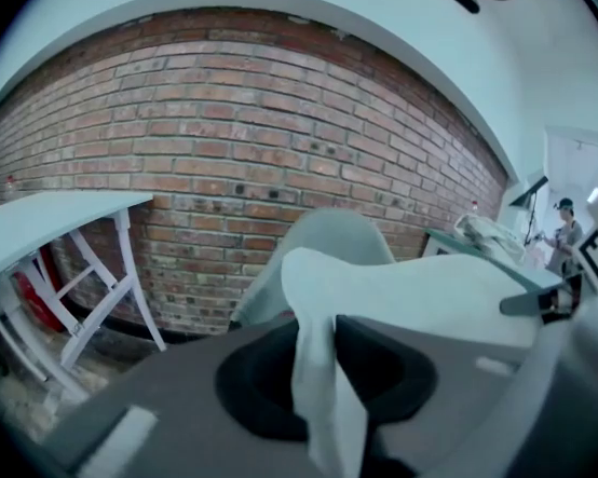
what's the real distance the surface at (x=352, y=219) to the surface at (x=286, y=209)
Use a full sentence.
In the real scene, the surface at (x=352, y=219) and the surface at (x=286, y=209) are separated by 0.230 m, point to point.
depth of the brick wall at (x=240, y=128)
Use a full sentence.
The camera depth at the brick wall at (x=240, y=128) is 0.436 m.
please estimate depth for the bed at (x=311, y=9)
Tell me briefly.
I can't find the bed in this picture.
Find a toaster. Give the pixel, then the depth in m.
I can't find the toaster in this picture.
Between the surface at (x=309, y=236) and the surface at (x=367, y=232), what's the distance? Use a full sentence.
The distance of the surface at (x=309, y=236) from the surface at (x=367, y=232) is about 0.176 m.
